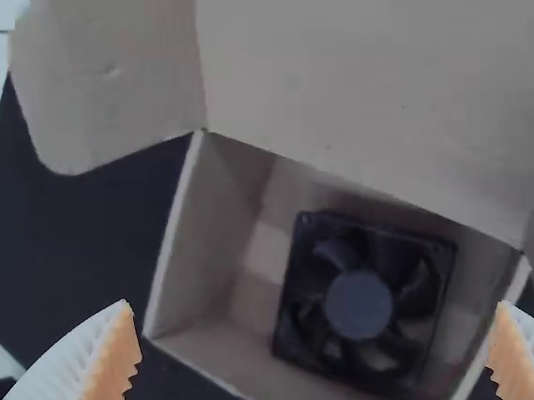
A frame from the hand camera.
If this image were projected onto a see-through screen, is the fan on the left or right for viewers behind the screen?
Left.
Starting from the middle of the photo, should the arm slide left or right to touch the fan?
Right.
